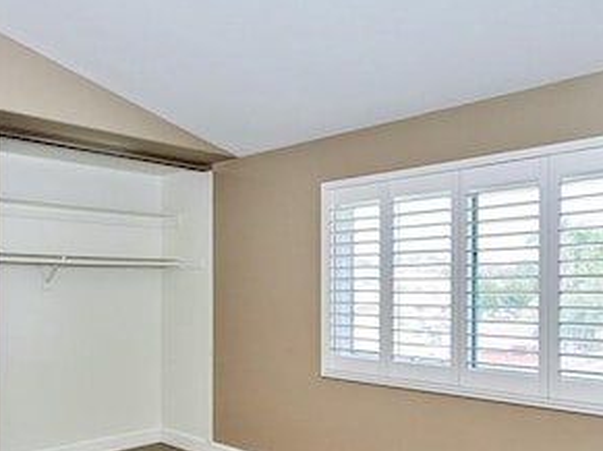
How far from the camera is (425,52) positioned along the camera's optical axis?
10.1ft

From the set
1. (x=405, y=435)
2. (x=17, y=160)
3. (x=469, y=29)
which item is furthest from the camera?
(x=17, y=160)

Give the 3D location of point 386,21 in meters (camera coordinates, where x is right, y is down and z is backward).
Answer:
(0.35, -0.89, -2.91)

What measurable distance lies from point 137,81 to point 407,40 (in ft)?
5.09

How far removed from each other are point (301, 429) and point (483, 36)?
2569mm

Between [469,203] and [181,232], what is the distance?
2.46m

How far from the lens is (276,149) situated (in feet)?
14.4

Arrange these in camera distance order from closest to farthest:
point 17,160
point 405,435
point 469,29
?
point 469,29 < point 405,435 < point 17,160

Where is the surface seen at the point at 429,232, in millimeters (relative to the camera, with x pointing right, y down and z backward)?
(687, 58, -3513)

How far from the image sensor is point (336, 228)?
397 cm

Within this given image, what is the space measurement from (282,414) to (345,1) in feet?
8.71

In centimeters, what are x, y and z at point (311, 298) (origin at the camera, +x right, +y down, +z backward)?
(5, 50, -407)

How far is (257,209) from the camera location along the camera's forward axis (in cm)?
446

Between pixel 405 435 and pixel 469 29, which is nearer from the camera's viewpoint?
pixel 469 29

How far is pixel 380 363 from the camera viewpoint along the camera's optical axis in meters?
3.66

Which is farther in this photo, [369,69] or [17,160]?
[17,160]

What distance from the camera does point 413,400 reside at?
11.5ft

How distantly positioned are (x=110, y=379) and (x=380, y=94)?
2965mm

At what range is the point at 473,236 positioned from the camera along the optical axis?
131 inches

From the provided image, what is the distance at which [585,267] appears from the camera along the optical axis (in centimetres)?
294

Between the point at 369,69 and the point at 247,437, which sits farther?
the point at 247,437

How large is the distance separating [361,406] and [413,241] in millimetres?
1065

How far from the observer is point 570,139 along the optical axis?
3111 millimetres
